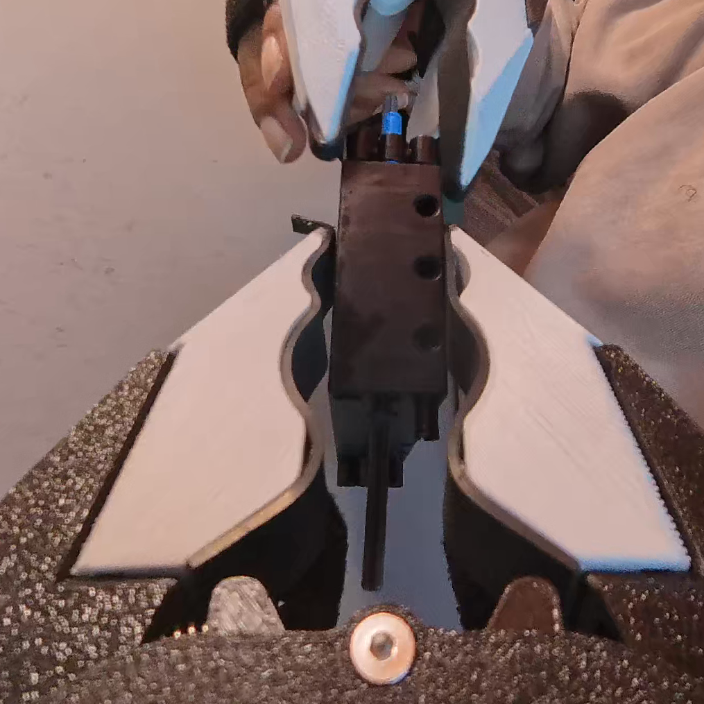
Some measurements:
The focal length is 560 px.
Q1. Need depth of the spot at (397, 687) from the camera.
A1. 5.5 centimetres

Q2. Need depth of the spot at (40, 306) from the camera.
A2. 18.8 centimetres

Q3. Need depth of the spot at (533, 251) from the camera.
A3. 34.1 centimetres

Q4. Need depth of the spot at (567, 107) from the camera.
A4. 37.5 centimetres

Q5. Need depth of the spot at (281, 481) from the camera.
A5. 7.5 centimetres

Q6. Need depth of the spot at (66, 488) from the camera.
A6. 7.7 centimetres

